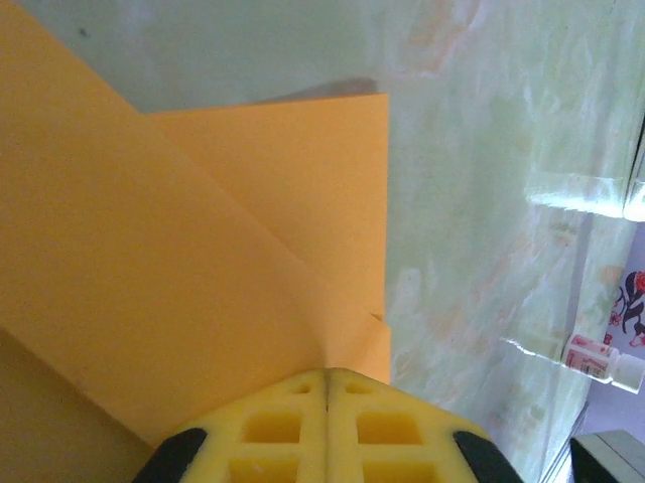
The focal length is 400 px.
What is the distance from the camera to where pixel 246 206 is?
2.60 inches

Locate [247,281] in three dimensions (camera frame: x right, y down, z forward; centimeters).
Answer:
(-1.3, 0.7, 6.9)

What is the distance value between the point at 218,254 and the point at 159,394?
24 mm

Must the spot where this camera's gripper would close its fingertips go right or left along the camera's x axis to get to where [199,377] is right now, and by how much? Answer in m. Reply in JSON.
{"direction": "left", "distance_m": 0.022}

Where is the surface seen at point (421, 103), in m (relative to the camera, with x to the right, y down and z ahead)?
(0.024, -0.034, 0.097)

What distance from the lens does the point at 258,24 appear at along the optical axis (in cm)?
6.1

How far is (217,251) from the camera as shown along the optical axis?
6.3cm

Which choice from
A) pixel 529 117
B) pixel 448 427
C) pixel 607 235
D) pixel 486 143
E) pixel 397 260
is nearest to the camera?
pixel 448 427

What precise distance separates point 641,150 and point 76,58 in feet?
1.389

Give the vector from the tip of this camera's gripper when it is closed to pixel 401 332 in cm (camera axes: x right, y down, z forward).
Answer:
(2.2, -0.3, 2.2)

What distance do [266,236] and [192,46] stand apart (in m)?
0.031

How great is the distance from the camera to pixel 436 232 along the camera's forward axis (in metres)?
0.118

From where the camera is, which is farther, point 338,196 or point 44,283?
point 338,196

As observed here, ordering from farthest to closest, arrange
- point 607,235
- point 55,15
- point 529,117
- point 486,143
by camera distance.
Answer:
1. point 607,235
2. point 529,117
3. point 486,143
4. point 55,15

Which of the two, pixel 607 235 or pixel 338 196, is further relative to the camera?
pixel 607 235

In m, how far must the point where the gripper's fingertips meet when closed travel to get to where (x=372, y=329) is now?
0.015

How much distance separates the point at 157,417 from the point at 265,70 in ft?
0.192

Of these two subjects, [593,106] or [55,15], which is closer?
[55,15]

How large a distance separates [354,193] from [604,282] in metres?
0.415

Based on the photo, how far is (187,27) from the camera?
0.054 m

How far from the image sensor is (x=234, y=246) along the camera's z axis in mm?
65

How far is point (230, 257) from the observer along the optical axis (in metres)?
0.065

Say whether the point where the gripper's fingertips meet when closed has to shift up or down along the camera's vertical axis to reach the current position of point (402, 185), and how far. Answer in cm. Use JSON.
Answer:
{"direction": "up", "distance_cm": 4.4}

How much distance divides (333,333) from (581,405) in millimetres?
568

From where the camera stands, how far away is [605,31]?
192 millimetres

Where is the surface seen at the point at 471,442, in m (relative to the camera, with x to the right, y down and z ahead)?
(0.023, 0.031, 0.060)

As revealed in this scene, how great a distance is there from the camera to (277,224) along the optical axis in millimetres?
72
